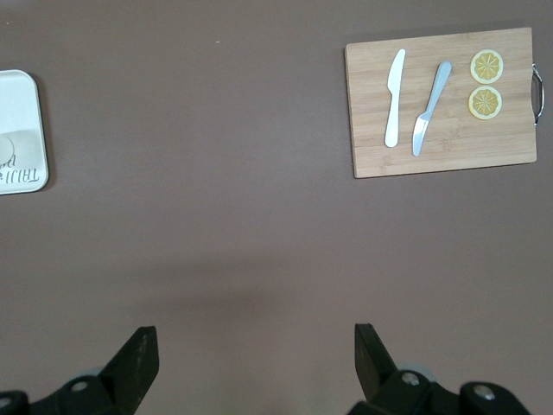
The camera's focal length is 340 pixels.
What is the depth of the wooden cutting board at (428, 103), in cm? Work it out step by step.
True size ≈ 32.3 cm
Endpoints: (350, 110), (531, 95)
Size in the image = √((531 - 350)² + (110 - 95)²) = 182 px
Depth = focal length × true size / size in the image = 340 × 32.3 / 182 = 60.3 cm
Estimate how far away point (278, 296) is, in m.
0.630
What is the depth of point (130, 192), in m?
0.620
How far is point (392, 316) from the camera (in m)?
0.630
